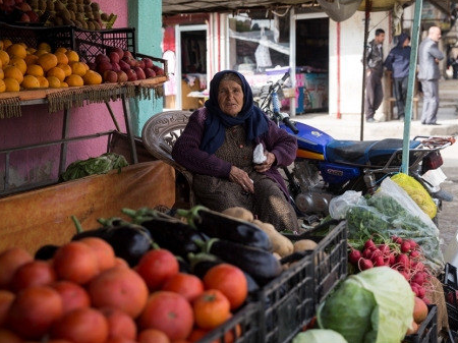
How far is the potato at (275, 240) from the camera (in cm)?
227.7
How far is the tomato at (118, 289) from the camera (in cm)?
150.9
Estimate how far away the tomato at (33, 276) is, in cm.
151.1
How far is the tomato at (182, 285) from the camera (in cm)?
164.3
